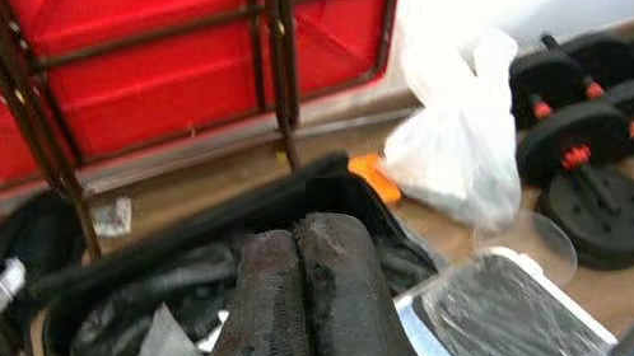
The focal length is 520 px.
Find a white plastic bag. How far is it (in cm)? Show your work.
Location: (450, 157)
Edge pixels: (448, 50), (453, 216)
Size in pixels = √((453 − 448)² + (216 − 50)²) = 166 px
True size ≈ 32.1 cm
Distance from the camera = focal length × true size / size in pixels = 520 × 32.1 / 166 = 100.6 cm
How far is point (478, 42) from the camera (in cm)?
117.1
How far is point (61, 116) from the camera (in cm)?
82.4
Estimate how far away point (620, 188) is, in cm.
97.7
